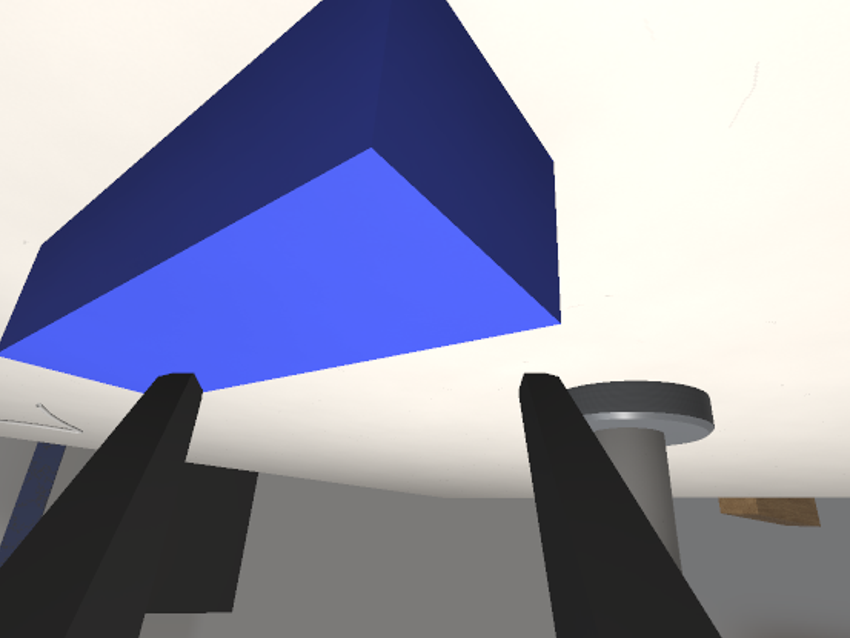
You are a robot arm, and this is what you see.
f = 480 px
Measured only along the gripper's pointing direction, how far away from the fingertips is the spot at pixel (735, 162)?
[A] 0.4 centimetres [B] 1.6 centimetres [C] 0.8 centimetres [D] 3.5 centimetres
D

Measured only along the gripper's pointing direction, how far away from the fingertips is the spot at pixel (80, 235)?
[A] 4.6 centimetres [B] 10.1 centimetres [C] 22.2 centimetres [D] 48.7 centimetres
A

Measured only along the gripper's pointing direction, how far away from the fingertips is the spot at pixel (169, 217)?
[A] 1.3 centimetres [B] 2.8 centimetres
A

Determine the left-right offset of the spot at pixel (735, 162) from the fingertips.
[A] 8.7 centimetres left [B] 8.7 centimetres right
B

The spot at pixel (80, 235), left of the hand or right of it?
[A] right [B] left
B

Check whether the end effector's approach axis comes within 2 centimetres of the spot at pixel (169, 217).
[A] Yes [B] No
B

